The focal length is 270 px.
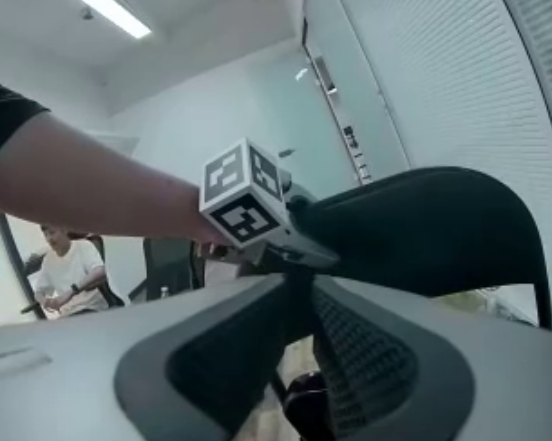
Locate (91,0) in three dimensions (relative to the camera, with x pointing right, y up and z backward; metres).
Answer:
(-1.728, 1.794, -1.683)

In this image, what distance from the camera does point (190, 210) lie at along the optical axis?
306 mm

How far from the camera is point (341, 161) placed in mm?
3632

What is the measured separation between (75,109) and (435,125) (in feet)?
13.41

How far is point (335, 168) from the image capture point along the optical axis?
3.67 meters

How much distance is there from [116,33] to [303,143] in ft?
9.74

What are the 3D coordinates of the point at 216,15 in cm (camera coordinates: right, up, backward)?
(-93.1, 281.9, -311.2)

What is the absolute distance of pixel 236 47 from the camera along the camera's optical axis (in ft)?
10.68

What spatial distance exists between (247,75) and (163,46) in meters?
1.34

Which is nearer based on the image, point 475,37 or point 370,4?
point 475,37

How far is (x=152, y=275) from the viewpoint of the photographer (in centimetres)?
180.3

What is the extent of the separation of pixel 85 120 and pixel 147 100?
0.91 m

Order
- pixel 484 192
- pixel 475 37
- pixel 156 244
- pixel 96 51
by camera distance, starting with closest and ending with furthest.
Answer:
pixel 484 192, pixel 475 37, pixel 156 244, pixel 96 51

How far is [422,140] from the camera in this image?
1.31 metres

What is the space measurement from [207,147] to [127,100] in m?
1.44

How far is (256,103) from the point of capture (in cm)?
349.2

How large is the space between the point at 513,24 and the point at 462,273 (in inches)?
25.57

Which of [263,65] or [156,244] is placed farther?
[263,65]

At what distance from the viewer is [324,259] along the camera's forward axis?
0.37 meters

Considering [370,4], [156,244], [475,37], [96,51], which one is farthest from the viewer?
[96,51]

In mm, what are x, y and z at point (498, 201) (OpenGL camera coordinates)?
(276, 9, -280)

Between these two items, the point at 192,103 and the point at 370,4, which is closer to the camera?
the point at 370,4

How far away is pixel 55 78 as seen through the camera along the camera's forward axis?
2682mm
